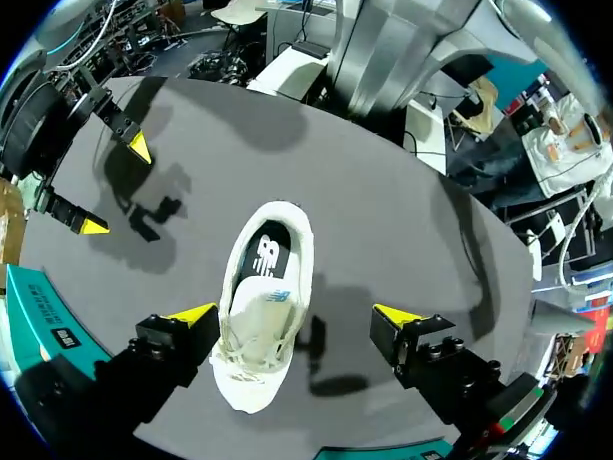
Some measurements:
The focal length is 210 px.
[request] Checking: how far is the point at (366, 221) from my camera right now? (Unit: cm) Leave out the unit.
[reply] 34.0
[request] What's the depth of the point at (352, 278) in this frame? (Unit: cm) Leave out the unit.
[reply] 31.5
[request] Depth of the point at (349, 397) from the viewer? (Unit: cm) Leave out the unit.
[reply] 26.6
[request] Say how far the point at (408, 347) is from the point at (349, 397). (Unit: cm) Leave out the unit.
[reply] 31.6
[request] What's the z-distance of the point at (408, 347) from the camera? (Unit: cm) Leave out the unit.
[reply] 6.0
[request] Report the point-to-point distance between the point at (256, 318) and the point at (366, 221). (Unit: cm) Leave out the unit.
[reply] 23.1
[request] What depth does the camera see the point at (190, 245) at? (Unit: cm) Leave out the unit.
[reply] 28.9
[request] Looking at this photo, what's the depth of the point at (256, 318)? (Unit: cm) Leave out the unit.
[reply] 19.6
